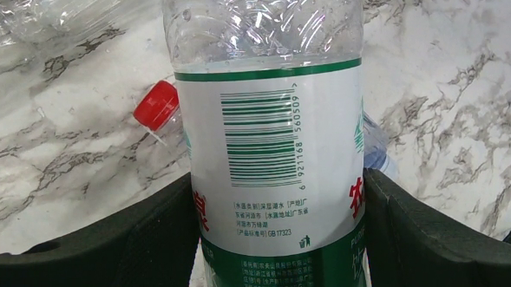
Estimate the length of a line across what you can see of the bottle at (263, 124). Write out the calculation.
Physical size: about 5.5 cm
Edge pixels: (184, 126), (362, 122)
Size in the image = sqrt((362 - 184)^2 + (126 - 122)^2) = 178 px
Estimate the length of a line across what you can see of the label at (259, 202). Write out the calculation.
Physical size: about 5.3 cm
Edge pixels: (197, 208), (362, 194)
Size in the image = sqrt((362 - 197)^2 + (208 - 194)^2) = 166 px
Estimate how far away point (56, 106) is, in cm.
24.8
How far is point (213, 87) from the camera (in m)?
0.102
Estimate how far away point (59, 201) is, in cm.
24.4
